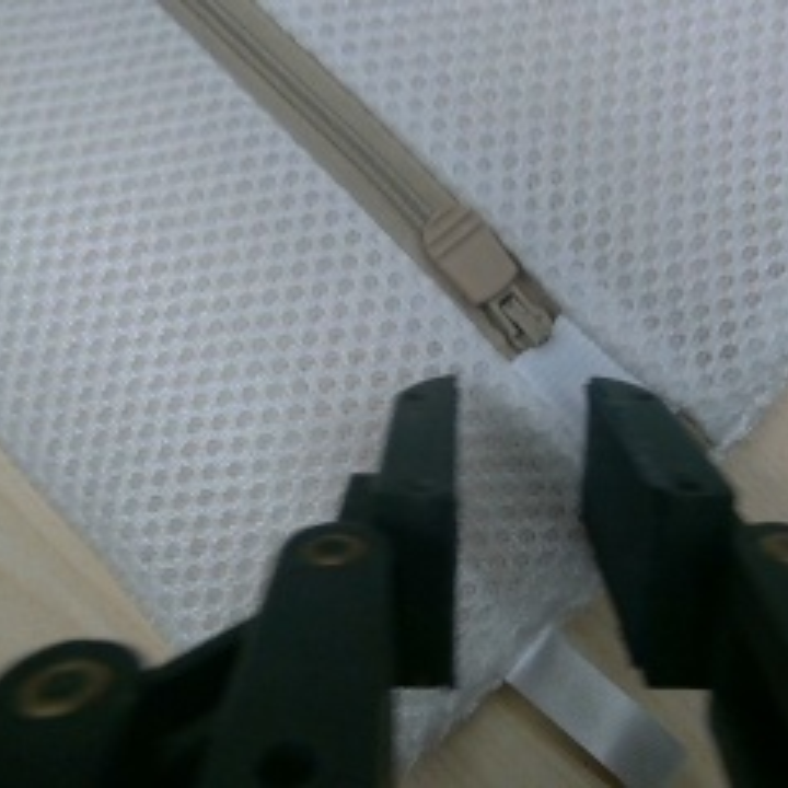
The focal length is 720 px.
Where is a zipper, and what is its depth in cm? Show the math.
Position in the image: (444, 238)
Edge pixels: (342, 184), (391, 135)
Apparent span = √((391 − 342)² + (184 − 135)²) = 69 px
Actual span ≈ 1.2 cm
Depth = focal length × actual span / apparent span = 720 × 1.2 / 69 = 12.5 cm
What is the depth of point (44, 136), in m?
0.131
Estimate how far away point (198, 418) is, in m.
0.122
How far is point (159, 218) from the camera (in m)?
0.128
